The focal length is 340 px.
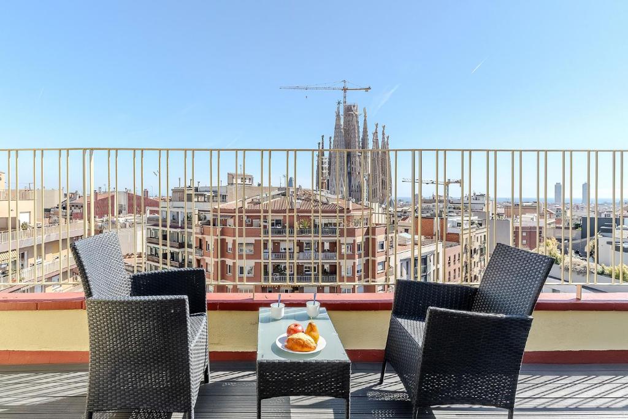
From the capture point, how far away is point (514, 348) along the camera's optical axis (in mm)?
1569

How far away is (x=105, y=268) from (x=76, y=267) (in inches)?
9.0

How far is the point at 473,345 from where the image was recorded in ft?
5.15

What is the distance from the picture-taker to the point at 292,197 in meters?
2.79

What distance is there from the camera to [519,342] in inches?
61.7

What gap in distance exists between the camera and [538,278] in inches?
69.2

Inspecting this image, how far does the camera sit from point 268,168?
2.58 m

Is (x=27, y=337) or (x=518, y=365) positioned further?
(x=27, y=337)

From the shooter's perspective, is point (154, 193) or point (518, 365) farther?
point (154, 193)

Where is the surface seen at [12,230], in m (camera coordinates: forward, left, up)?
(2.64, 2.34, -0.16)

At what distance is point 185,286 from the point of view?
6.98 ft

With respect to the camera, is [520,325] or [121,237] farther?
[121,237]

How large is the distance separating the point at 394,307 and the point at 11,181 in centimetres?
290

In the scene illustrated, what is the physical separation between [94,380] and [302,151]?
6.13 ft

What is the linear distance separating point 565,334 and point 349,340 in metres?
1.57

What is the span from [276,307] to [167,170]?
1.39m

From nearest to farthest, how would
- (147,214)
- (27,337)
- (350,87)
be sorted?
(27,337) → (147,214) → (350,87)

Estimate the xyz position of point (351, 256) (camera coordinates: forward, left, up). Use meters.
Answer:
(2.95, -0.32, -0.41)

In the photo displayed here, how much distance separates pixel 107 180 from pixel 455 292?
2608mm

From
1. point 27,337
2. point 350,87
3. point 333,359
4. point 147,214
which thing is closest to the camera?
point 333,359

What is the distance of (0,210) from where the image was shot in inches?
101

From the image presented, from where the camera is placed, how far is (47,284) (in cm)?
252

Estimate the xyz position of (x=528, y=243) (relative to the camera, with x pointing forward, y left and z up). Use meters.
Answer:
(3.14, -1.98, -0.31)
